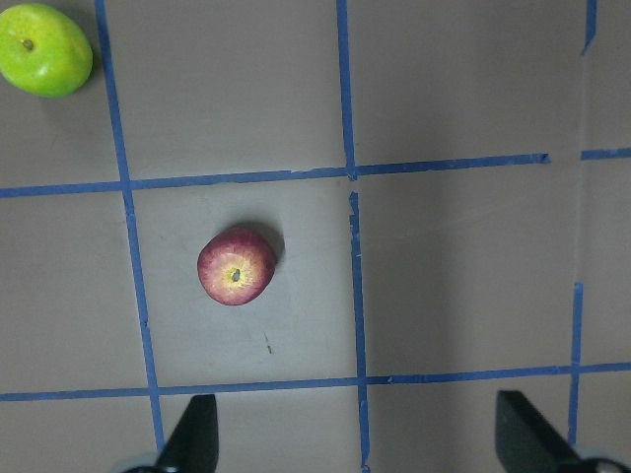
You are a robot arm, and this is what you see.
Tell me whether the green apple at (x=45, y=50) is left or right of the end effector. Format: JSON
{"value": "left"}
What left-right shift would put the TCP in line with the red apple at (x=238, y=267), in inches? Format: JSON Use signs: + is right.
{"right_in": -3.6}
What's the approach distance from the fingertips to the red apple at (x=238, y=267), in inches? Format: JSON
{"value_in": 11.0}
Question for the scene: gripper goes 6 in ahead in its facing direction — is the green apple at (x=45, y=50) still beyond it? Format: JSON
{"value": true}
